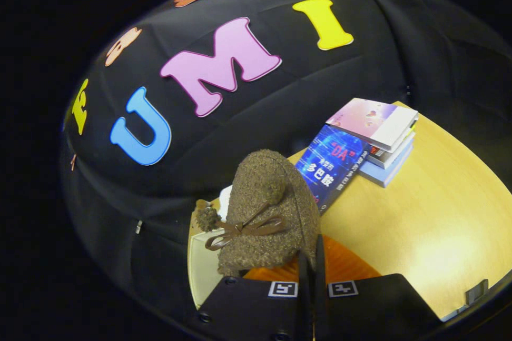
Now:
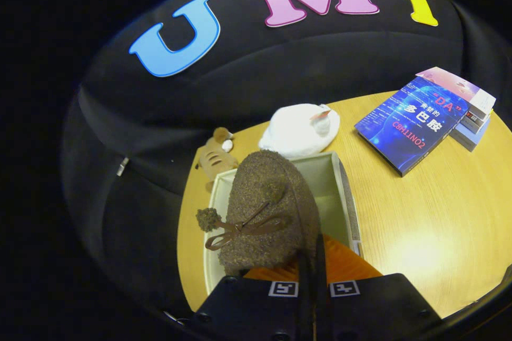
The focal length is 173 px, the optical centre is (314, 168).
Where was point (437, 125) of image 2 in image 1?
[330, 179]
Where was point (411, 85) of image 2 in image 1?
[316, 140]
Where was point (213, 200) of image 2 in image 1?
[191, 251]
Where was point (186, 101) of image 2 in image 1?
[171, 180]
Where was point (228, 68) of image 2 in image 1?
[190, 155]
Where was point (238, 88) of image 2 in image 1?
[202, 168]
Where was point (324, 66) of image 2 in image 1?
[254, 138]
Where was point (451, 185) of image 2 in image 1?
[357, 226]
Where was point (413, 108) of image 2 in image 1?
[313, 166]
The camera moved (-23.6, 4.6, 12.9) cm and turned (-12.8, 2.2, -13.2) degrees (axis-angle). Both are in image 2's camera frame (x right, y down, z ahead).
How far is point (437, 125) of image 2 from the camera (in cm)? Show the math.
In image 1: (330, 179)
Lens distortion: too large to triangulate
Depth by eye ~ 28.9 cm
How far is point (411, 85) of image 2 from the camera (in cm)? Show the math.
In image 1: (316, 140)
Lens distortion: too large to triangulate
Depth by eye ~ 35.6 cm
